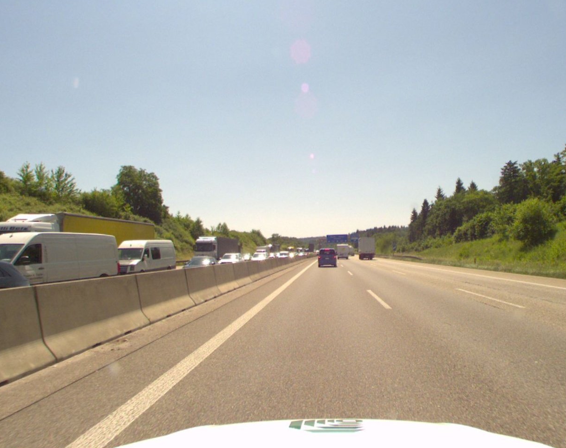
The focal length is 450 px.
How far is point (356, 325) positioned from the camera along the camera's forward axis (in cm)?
899

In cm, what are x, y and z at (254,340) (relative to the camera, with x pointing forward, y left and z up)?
(781, 46, -200)

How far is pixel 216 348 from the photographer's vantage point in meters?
7.23

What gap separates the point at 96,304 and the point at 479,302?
1000 cm

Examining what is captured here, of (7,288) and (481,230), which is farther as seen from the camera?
(481,230)

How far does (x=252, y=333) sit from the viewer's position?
8.51 m

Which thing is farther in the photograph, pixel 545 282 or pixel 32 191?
pixel 32 191

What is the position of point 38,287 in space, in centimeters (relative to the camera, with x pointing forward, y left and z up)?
(694, 356, -94)

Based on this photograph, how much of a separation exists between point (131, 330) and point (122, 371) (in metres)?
3.40

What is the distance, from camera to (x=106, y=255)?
67.0 feet

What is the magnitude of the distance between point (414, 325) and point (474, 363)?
317cm

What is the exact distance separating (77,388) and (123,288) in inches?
178

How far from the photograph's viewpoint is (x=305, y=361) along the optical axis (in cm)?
611

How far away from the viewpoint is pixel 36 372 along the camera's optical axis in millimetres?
6161

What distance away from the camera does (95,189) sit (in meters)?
74.6

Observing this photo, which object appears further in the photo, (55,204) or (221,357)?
(55,204)

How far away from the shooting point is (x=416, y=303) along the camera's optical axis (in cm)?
1260

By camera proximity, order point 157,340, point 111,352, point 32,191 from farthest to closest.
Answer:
point 32,191 → point 157,340 → point 111,352

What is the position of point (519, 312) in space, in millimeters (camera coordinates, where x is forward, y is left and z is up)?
(10150, -5628, -2075)

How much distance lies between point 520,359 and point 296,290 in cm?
1255

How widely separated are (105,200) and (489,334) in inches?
2860

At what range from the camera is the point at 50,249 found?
1760cm

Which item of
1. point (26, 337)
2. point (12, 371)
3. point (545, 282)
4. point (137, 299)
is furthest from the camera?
point (545, 282)
